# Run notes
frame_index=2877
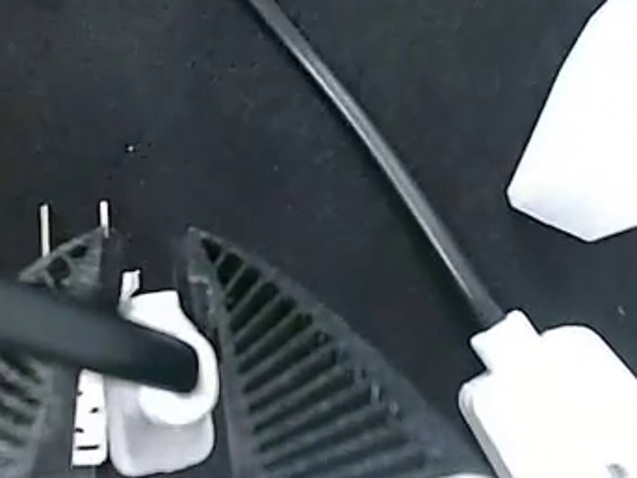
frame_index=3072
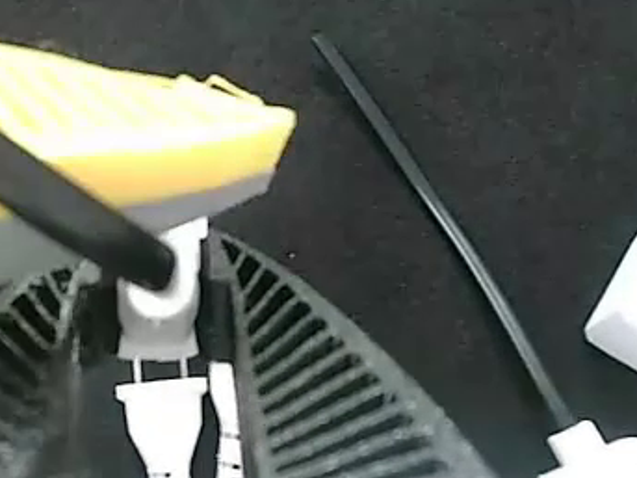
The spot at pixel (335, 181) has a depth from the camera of 253 millimeters.
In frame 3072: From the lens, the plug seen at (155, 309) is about 119 millimeters away.
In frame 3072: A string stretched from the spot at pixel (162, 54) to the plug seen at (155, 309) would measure 162 millimeters.
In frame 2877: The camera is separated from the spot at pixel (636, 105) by 163 millimeters.
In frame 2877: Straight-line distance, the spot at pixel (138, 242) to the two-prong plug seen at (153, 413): 68 millimeters.
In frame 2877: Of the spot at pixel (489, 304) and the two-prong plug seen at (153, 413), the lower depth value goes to the two-prong plug seen at (153, 413).
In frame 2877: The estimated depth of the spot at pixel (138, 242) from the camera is 180 millimeters.
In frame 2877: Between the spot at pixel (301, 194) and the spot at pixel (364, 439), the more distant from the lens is the spot at pixel (301, 194).
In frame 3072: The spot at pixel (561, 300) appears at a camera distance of 246 millimeters.
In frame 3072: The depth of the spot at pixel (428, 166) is 255 millimeters.
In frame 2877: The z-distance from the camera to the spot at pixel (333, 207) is 183 millimeters.
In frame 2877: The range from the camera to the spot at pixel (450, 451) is 93 millimeters.
